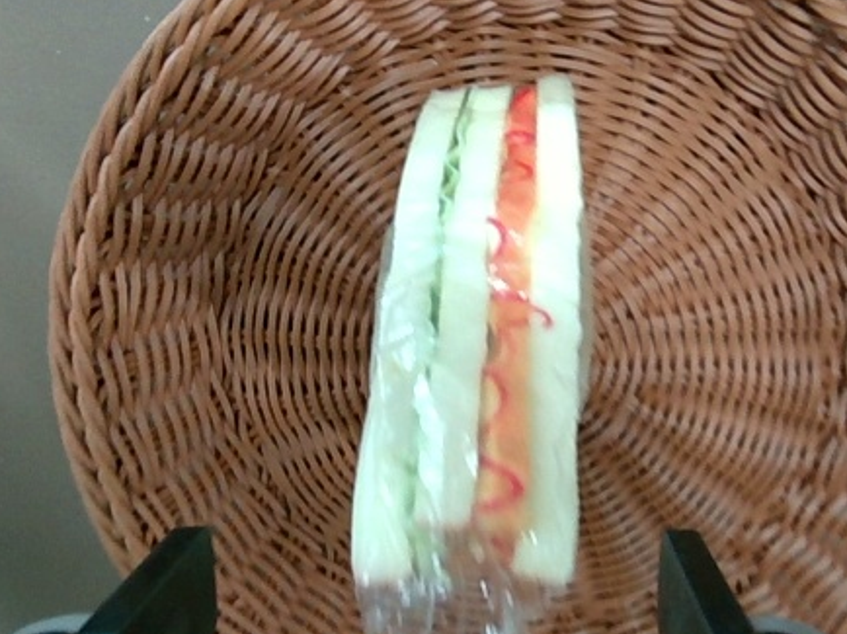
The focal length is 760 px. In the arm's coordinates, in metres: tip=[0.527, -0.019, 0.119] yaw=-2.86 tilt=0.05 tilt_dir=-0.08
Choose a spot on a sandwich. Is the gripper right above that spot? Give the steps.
Sandwich: at (479, 348)
Going straight down, the gripper lands at: (443, 541)
Offset right in the picture ≈ 0.007 m
Offset up in the picture ≈ 0.039 m
Picture right, in the arm's axes = (cos(yaw), sin(yaw)) = (cos(-2.86), sin(-2.86)) = (-0.961, -0.278)
Picture up, in the arm's axes = (-sin(yaw), cos(yaw)) = (0.278, -0.961)
Move = offset right * picture right + offset up * picture up = 0.007 * (-0.961, -0.278) + 0.039 * (0.278, -0.961) = (0.004, -0.039) m
Target = tip + move = (0.527, -0.019) + (0.004, -0.039) = (0.531, -0.058) m
Length of the move = sqrt(0.004^2 + (-0.039)^2) = 0.039 m
Lined up (within 0.02 m)? 0.039 >= 0.02, so no
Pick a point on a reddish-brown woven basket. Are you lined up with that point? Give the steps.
Reddish-brown woven basket: at (785, 213)
Going straight down, the gripper lands at: (443, 541)
Offset right in the picture ≈ 0.105 m
Offset up in the picture ≈ 0.067 m
Picture right, in the arm's axes = (cos(yaw), sin(yaw)) = (cos(-2.86), sin(-2.86)) = (-0.961, -0.278)
Picture up, in the arm's axes = (-sin(yaw), cos(yaw)) = (0.278, -0.961)
Move = offset right * picture right + offset up * picture up = 0.105 * (-0.961, -0.278) + 0.067 * (0.278, -0.961) = (-0.082, -0.094) m
Target = tip + move = (0.527, -0.019) + (-0.082, -0.094) = (0.445, -0.113) m
Length of the move = sqrt((-0.082)^2 + (-0.094)^2) = 0.125 m
Lined up (within 0.02 m)? 0.125 >= 0.02, so no
